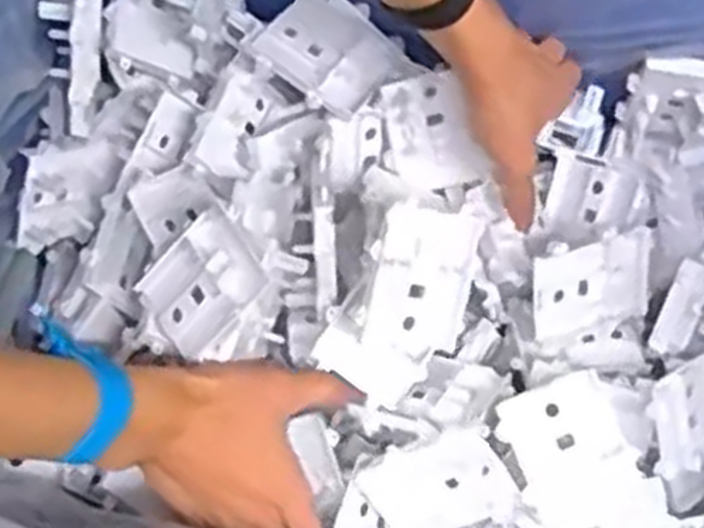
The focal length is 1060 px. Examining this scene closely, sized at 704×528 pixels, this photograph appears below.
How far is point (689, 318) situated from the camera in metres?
0.668

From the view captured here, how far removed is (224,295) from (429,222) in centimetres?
12.0

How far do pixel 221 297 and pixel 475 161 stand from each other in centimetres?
18.3

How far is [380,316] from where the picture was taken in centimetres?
59.3

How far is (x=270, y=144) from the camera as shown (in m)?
0.648

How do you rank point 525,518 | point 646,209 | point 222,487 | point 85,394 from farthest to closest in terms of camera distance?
1. point 646,209
2. point 525,518
3. point 222,487
4. point 85,394

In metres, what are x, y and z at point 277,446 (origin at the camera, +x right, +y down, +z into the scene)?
(-0.041, 0.099, 0.577)

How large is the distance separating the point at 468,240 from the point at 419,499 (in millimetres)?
152

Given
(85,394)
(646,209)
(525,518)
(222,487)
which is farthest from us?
(646,209)

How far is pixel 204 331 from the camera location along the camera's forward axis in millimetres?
594

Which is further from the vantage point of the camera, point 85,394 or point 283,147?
point 283,147

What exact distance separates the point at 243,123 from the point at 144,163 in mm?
65

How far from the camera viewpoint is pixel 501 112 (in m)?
0.576

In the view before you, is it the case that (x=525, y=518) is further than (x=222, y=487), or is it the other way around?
(x=525, y=518)

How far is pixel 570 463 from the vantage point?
601mm

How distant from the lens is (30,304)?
635mm

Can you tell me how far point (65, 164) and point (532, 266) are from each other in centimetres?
28.8

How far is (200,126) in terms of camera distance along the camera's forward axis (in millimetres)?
632

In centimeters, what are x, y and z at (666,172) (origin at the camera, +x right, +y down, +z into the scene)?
(20.8, -6.0, 71.0)

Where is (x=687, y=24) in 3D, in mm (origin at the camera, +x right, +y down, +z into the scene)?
(196, -140, 626)

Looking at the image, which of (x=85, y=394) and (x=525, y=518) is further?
(x=525, y=518)

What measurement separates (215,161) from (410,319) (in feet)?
0.500

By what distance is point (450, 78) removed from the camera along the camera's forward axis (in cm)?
63.6
